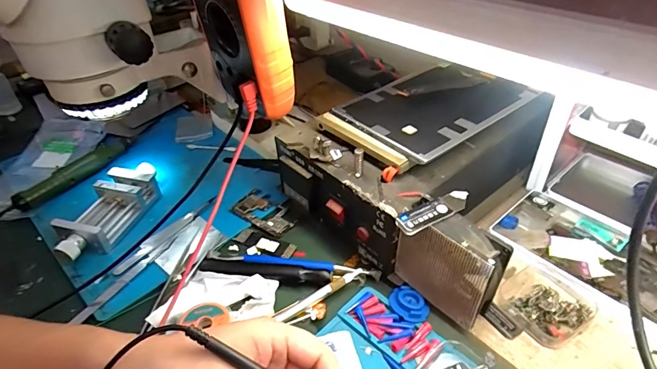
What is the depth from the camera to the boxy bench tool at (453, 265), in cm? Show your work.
Opposite edges: (401, 231), (493, 297)
Actual size parallel to the image plane: about 9.1 cm
Size in the image = sqrt((493 - 401)^2 + (297 - 231)^2) = 113 px
Focal length: about 400 px
Distance from the camera = focal length * actual size / size in the image = 400 * 9.1 / 113 = 32.2 cm
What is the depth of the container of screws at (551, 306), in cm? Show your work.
Opposite edges: (503, 280), (581, 333)
Actual size parallel to the image plane: about 7.9 cm
Size in the image = sqrt((581 - 503)^2 + (333 - 280)^2) = 94 px
Distance from the camera = focal length * actual size / size in the image = 400 * 7.9 / 94 = 33.6 cm
